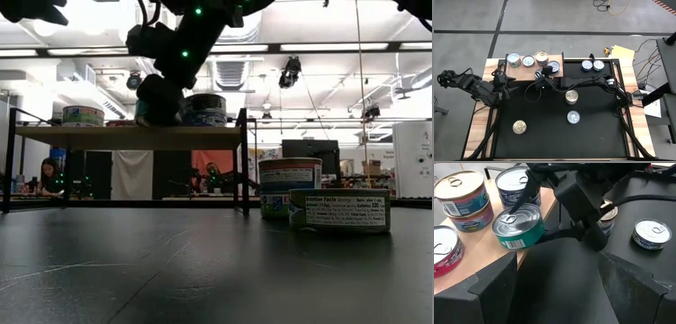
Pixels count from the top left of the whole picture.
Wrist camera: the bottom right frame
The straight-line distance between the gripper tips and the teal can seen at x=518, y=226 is 7 in.
